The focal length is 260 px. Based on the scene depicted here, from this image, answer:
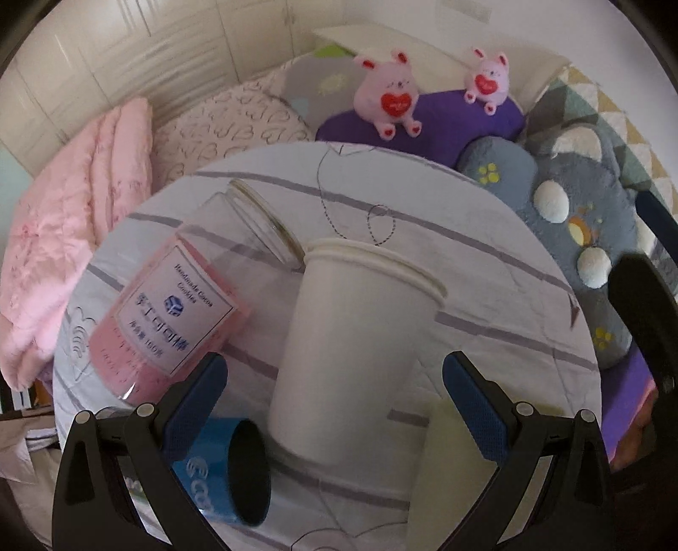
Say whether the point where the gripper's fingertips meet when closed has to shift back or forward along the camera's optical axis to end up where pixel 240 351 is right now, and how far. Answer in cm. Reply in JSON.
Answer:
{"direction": "forward", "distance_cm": 2.4}

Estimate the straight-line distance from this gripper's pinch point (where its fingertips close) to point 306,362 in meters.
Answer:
0.031

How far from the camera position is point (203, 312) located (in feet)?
0.362

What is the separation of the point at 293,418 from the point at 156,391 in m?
0.075

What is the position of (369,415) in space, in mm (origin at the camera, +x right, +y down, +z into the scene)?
(16, 60, 103)

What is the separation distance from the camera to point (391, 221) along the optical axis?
0.181 m

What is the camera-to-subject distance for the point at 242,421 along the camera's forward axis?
0.116 m

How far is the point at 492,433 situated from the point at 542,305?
0.149 meters

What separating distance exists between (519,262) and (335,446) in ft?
0.602

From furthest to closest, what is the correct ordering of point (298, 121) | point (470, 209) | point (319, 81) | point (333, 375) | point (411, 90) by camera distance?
point (298, 121) → point (319, 81) → point (411, 90) → point (470, 209) → point (333, 375)

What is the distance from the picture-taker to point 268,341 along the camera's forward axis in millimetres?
157

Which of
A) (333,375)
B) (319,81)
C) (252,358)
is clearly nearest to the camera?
(333,375)

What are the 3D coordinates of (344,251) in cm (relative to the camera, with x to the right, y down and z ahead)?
(0.5, -1.1, 10.4)

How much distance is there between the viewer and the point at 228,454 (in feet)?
0.303

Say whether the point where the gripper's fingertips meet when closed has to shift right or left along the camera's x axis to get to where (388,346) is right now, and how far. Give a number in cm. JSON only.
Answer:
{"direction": "right", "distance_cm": 2.3}

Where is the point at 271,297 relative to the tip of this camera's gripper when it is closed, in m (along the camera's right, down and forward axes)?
(-0.039, -0.023, 0.036)

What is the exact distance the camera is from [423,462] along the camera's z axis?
12.4cm

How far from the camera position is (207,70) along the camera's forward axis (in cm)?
103.6

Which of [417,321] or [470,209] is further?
[470,209]

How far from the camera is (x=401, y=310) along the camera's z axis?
0.103 meters

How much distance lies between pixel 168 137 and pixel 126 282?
1073mm

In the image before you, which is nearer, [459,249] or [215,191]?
[459,249]

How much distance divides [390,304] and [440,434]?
97 mm

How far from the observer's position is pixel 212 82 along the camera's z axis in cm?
112.9

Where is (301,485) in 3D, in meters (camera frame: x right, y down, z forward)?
(-0.019, 0.128, 0.125)

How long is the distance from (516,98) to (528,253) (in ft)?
2.269
